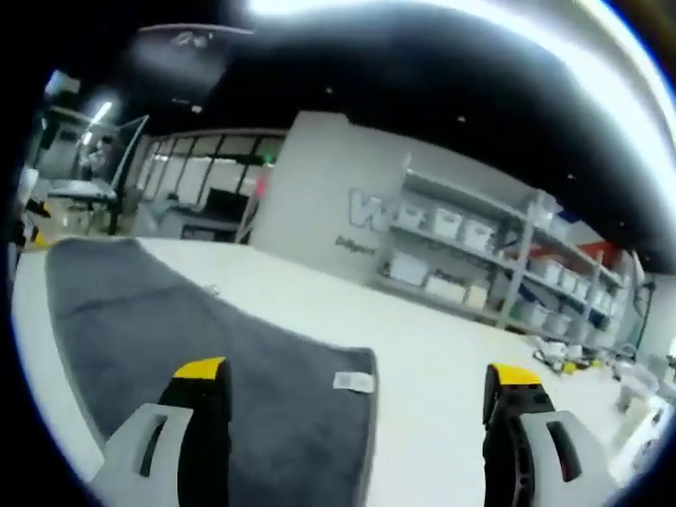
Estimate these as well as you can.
quick q: the counter at [444, 359] farther from cam than the small white label at [353, 381]?
yes
Give me the range from the camera to the surface at [280, 192]. Use feet. Round it. Spell it out.
nine feet
In this picture, how far from the camera is the surface at [243, 152]? Use feet. Round it. Spell it out.
eleven feet
depth check: the surface at [500, 323] vs the surface at [404, 392], which is farther
the surface at [500, 323]
Work out how far the surface at [350, 265] is from the camera's viewpoint. Use feet. Round it. Spell it out.
nine feet
